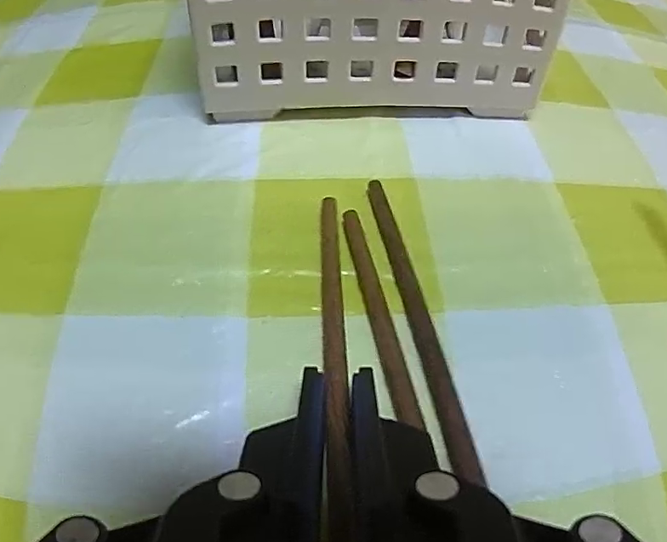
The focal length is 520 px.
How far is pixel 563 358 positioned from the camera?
0.465 ft

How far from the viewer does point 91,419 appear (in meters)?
0.125

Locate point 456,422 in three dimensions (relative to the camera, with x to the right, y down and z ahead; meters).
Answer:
(0.031, 0.039, 0.127)

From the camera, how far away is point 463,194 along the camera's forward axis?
0.595 ft

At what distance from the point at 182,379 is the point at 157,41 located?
194 mm

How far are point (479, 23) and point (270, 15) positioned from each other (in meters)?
0.075

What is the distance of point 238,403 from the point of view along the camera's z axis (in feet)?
0.430

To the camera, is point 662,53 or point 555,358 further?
point 662,53

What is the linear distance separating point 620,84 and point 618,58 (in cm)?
3.6

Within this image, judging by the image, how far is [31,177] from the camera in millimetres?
180

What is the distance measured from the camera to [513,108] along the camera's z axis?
0.206 meters

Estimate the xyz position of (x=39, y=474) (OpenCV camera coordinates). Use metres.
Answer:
(-0.076, 0.053, 0.114)

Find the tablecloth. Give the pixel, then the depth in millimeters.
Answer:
(2,251), 158 millimeters

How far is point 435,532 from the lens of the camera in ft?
0.238

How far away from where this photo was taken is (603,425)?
0.128 m

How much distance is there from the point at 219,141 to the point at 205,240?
5.0 centimetres

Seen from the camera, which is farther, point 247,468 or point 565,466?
point 565,466

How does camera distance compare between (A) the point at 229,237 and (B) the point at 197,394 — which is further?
(A) the point at 229,237
